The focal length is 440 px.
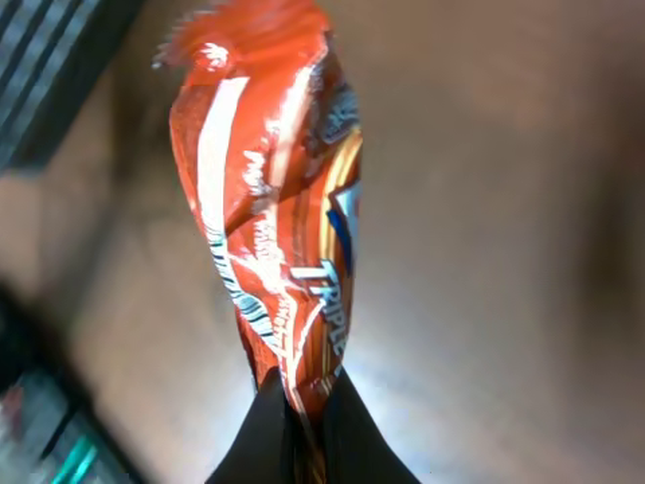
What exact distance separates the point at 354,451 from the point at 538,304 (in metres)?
0.247

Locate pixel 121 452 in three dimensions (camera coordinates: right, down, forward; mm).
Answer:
(-172, 180, 362)

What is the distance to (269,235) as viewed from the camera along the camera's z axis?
0.248 feet

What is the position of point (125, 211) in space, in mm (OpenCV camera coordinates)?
(-190, -29, 409)

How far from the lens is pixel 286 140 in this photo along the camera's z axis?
0.070m

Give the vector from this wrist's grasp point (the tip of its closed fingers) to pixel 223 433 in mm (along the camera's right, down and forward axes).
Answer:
(-71, 113, 238)

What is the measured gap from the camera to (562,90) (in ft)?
0.948

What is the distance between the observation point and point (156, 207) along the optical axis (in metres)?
0.396

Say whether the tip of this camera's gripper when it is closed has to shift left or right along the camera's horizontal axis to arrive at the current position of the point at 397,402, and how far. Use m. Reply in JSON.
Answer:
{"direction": "right", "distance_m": 0.055}

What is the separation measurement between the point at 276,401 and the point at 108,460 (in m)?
0.360

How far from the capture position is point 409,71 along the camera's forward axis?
32.9 cm

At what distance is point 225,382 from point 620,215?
0.292 meters

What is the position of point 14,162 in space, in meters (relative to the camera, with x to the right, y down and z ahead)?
(-0.321, -0.083, 0.432)

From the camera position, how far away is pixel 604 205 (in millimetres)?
270

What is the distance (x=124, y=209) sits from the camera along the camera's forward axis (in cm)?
41.0

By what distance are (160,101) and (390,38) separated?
0.740ft

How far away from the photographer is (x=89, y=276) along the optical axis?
0.410 m

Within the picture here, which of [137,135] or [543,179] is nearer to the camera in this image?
[543,179]

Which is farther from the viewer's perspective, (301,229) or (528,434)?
(528,434)

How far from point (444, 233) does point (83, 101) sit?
397mm

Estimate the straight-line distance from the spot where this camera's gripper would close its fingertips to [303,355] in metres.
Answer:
0.022

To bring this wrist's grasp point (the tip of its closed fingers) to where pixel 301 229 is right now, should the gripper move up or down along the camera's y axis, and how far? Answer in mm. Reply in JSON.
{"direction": "up", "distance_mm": 37}

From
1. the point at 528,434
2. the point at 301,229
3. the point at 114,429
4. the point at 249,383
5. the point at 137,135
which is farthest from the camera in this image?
the point at 137,135

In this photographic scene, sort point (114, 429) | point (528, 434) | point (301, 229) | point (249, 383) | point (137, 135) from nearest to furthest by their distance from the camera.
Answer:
point (301, 229) < point (528, 434) < point (249, 383) < point (114, 429) < point (137, 135)

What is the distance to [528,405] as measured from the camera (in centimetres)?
26.6

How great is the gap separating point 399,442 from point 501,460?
61mm

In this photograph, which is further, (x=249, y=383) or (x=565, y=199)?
(x=249, y=383)
